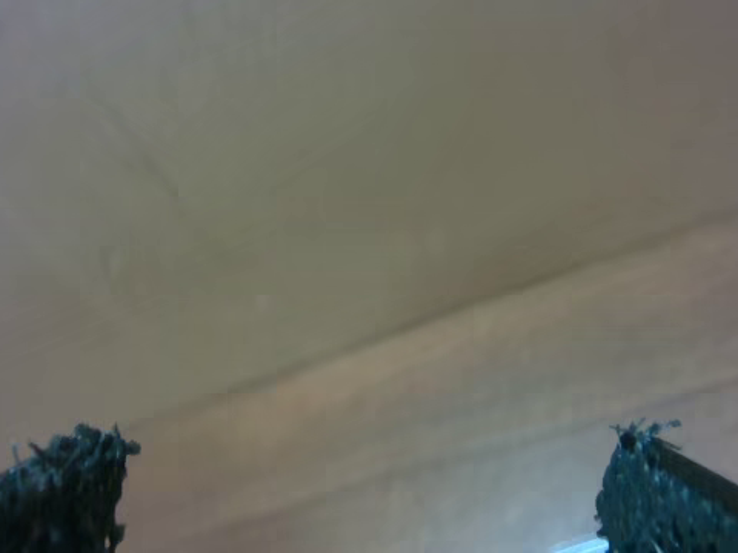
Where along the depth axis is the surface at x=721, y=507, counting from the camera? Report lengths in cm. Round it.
The camera is 7 cm from the surface at x=721, y=507.
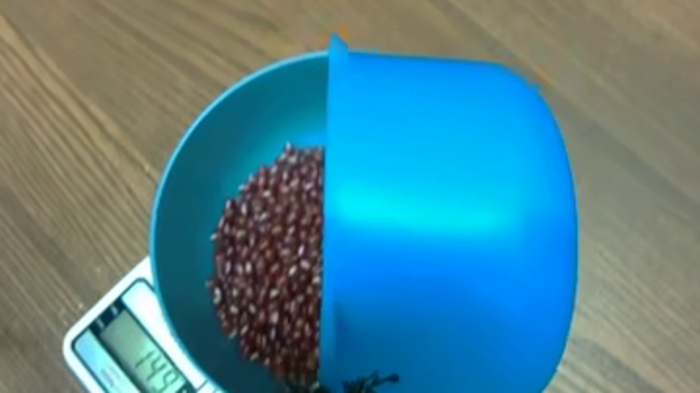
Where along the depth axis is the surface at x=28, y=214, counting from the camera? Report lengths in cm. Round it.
The camera is 37 cm from the surface at x=28, y=214.
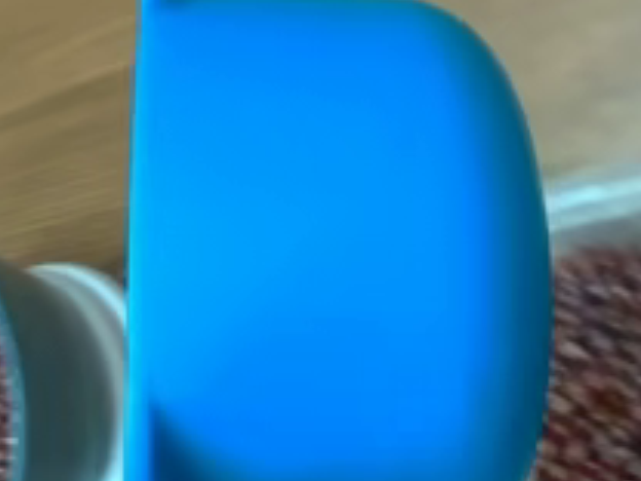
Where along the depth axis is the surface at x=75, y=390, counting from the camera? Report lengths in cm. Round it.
The camera is 39 cm from the surface at x=75, y=390.
